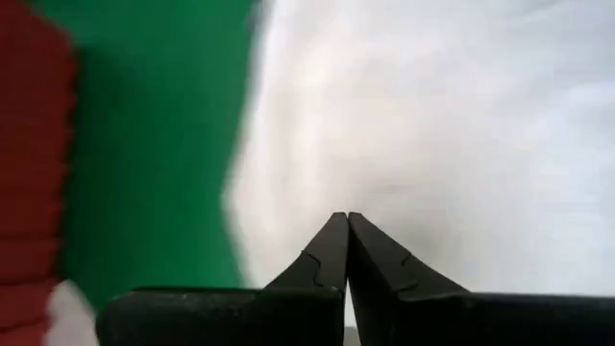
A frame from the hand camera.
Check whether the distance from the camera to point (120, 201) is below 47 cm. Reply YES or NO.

YES.

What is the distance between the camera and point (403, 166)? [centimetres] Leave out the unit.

22.5

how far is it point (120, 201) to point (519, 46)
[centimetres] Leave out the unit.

33.5

